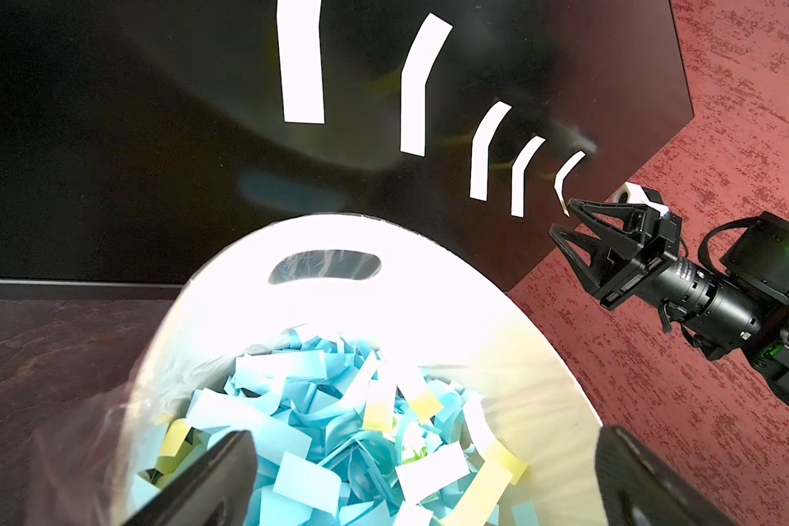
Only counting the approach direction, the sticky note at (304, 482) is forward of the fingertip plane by 4.9 cm.
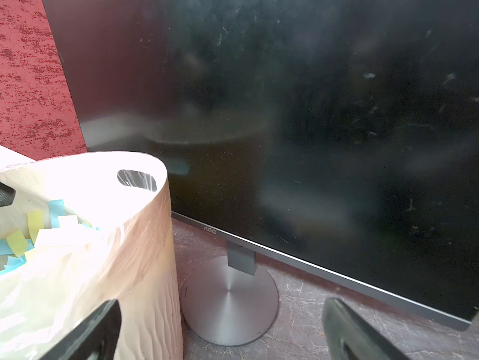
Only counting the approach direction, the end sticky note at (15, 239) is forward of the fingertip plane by 17.9 cm.
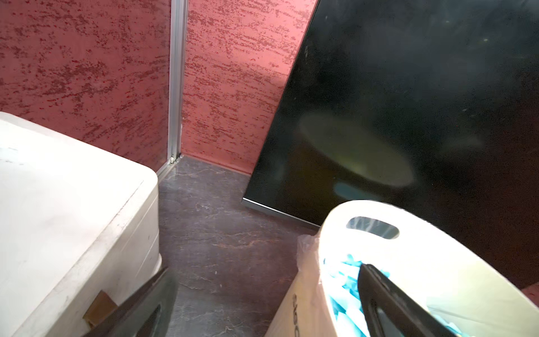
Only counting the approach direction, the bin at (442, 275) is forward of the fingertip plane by 11.1 cm.
